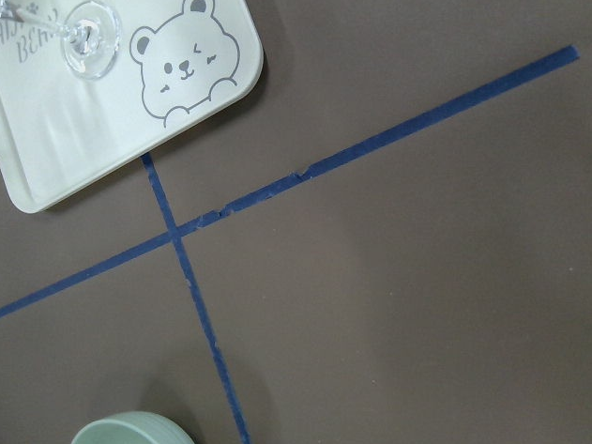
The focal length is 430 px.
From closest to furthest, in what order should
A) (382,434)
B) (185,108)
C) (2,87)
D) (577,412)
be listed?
(577,412) < (382,434) < (185,108) < (2,87)

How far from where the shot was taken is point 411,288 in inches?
12.22

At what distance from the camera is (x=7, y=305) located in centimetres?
47.7

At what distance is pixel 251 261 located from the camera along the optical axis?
1.172 feet

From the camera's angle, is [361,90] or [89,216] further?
[89,216]

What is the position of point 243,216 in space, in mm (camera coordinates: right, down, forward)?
(-43, -5, 357)

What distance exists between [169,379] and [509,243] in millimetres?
310

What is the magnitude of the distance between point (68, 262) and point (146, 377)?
141mm

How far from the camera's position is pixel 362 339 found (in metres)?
0.327

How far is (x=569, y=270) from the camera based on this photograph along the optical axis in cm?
27.3

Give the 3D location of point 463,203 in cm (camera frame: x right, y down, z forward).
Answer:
(11.3, -1.3, 29.3)

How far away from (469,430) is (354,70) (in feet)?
0.877

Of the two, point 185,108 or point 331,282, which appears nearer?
point 331,282

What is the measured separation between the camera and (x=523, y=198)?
0.279 meters

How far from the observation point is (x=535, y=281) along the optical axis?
280 mm

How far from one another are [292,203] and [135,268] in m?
0.170

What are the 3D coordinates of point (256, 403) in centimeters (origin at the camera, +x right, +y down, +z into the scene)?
(-3.3, 15.3, 36.6)

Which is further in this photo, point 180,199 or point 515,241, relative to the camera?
point 180,199

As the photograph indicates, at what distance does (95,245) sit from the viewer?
0.421 meters

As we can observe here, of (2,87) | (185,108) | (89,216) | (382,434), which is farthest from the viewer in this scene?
(2,87)

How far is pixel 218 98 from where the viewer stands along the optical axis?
0.353 meters

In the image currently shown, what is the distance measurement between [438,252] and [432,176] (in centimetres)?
5.4

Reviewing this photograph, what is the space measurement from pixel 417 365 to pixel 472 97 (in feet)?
0.623
